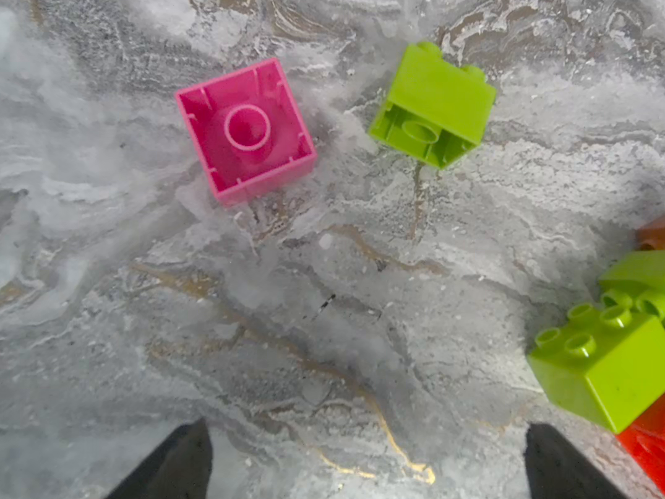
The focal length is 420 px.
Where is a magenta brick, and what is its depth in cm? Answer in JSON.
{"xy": [242, 115], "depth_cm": 12.4}
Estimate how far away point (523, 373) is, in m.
0.15
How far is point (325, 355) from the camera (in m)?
0.14
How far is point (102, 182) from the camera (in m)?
0.13
